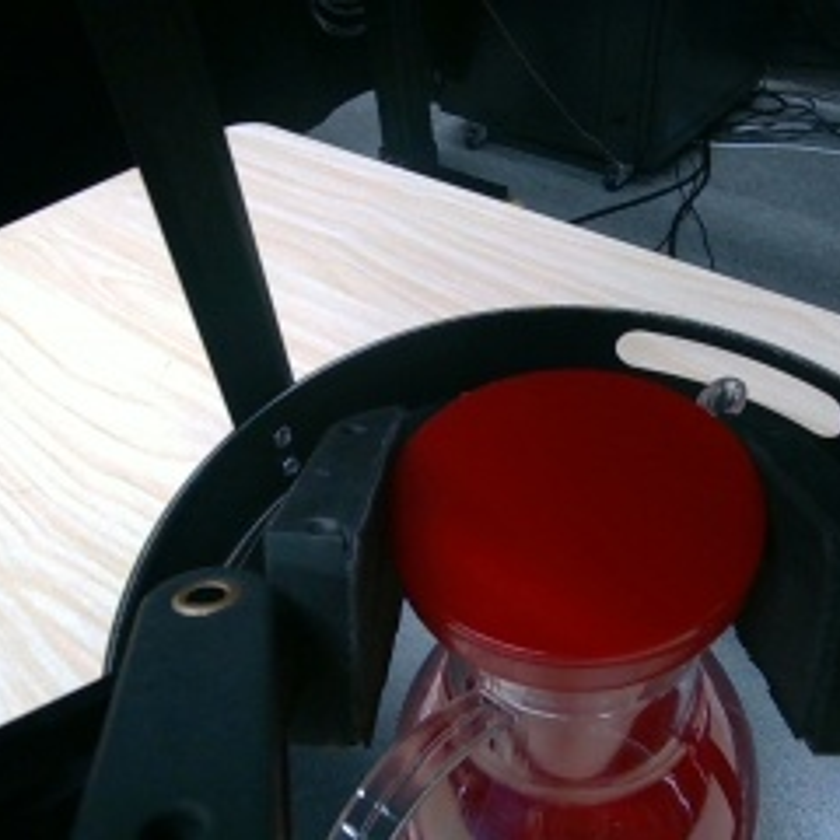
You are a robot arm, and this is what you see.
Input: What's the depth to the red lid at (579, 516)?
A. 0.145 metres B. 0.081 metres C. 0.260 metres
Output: B. 0.081 metres
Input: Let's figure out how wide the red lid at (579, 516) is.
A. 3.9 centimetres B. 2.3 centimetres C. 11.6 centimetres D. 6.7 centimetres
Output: A. 3.9 centimetres
